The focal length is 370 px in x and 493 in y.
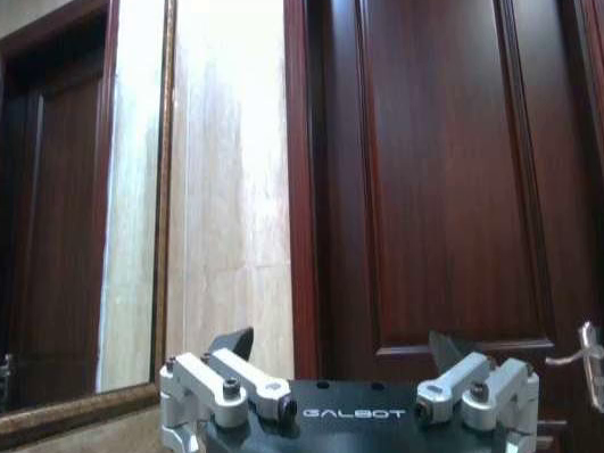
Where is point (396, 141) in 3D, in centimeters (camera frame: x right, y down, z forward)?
(28.8, -19.2, 109.7)

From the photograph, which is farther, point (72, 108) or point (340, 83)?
point (72, 108)

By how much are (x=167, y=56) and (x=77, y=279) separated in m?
0.821

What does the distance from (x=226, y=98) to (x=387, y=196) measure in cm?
60.0

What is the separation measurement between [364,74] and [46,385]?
5.090 feet

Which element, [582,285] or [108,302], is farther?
[108,302]

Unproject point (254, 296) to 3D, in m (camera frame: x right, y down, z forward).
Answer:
(-0.142, 0.160, 1.140)

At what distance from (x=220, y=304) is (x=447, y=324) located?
0.682 metres

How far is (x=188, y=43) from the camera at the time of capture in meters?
1.382

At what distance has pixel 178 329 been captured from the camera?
1209 millimetres

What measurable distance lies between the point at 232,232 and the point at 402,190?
1.767 feet

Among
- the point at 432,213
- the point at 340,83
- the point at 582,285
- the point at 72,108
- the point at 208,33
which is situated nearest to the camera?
the point at 582,285

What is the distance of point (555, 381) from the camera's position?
2.820ft

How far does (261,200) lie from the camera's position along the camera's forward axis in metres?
1.166

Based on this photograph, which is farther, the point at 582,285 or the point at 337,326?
the point at 337,326

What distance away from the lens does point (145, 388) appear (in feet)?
2.947

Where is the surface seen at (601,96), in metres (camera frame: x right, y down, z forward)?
(0.674, -0.220, 0.781)

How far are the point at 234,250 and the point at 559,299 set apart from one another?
903mm

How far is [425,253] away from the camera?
1.032 metres

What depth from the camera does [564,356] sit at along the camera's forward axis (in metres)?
0.854

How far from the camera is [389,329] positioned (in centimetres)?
105.7

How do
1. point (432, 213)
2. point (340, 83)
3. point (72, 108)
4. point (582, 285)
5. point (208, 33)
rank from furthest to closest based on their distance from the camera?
point (72, 108) → point (208, 33) → point (340, 83) → point (432, 213) → point (582, 285)

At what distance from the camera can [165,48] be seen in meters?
1.226
